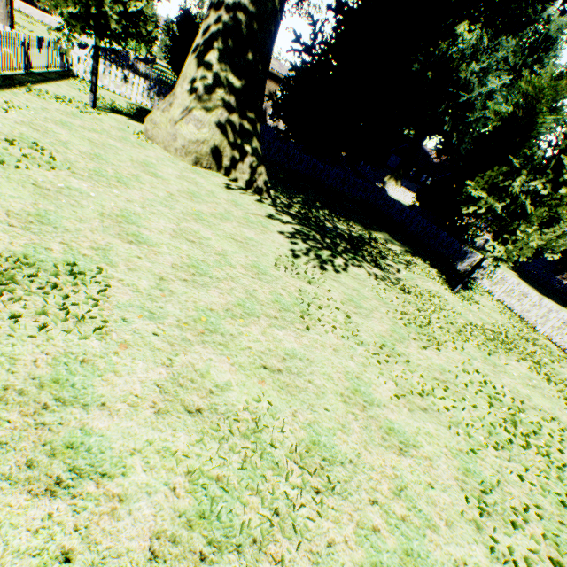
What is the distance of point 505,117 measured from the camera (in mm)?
24000

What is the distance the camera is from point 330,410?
4086 mm

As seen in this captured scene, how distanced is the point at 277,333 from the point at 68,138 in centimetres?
830

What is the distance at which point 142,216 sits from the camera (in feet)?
20.5

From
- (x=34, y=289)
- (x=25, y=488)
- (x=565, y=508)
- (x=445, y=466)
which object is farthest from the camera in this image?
(x=565, y=508)

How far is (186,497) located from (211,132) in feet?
36.3

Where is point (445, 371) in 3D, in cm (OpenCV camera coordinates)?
(367, 200, 643)

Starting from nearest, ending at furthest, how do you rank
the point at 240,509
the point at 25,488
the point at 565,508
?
the point at 25,488 → the point at 240,509 → the point at 565,508

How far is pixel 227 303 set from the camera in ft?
16.6

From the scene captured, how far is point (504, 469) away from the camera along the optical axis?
4.67 metres

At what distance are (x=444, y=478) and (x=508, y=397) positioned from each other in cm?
410

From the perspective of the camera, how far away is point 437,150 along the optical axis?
49.5 meters

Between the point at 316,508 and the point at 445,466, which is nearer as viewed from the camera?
the point at 316,508

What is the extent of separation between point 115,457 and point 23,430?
2.63ft

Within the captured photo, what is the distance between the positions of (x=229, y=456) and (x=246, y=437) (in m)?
0.30

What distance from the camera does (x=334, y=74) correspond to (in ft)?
62.2

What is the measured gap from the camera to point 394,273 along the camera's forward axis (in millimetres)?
11953

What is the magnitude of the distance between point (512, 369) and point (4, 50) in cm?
1959

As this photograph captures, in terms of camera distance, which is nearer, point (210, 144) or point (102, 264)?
point (102, 264)

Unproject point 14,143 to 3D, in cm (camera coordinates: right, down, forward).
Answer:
(-613, -320, 646)

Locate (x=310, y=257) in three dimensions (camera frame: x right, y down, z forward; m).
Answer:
(0.83, -0.80, 8.66)

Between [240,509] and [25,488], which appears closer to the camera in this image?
[25,488]

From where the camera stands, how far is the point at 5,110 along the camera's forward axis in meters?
7.65
